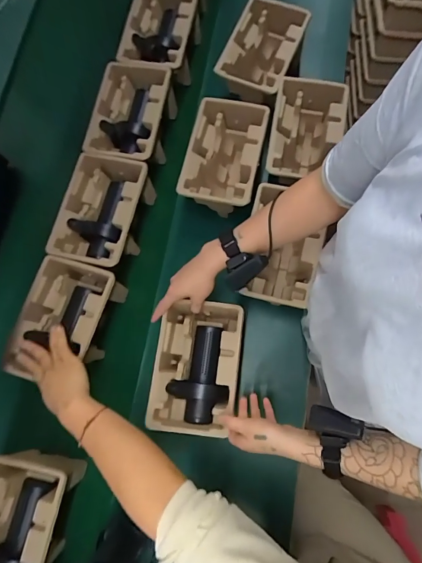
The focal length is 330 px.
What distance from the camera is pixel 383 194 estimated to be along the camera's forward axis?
26.1 centimetres

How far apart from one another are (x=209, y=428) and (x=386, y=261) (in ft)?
1.42

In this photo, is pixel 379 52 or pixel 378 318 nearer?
pixel 378 318

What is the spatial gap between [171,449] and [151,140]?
63.7 centimetres

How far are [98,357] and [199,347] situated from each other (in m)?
0.22

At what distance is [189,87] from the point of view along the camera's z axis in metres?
0.88

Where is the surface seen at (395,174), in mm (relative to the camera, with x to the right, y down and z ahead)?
(147, -83, 244)

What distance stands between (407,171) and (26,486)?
76.0 centimetres

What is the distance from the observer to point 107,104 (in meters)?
0.77

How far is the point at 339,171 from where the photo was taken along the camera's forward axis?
36.2 cm

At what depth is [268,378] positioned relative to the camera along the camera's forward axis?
2.166 ft

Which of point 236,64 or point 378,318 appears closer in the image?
point 378,318

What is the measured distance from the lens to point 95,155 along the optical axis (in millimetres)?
714

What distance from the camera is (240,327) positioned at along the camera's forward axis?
1.933 ft

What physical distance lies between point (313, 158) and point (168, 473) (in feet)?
2.24

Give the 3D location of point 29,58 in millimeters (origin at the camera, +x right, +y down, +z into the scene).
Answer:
(-719, -908, 1531)

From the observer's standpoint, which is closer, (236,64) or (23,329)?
(23,329)

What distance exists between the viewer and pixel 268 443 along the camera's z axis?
46.3 cm

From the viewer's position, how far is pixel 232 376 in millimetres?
569

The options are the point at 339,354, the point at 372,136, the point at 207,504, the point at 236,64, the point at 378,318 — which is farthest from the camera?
the point at 236,64

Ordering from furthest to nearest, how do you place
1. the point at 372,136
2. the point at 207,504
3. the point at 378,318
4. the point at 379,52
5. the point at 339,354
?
the point at 379,52, the point at 207,504, the point at 339,354, the point at 372,136, the point at 378,318

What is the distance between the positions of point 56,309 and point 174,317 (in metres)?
0.23

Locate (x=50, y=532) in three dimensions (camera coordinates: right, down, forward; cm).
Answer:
(-25.1, 40.6, 56.0)
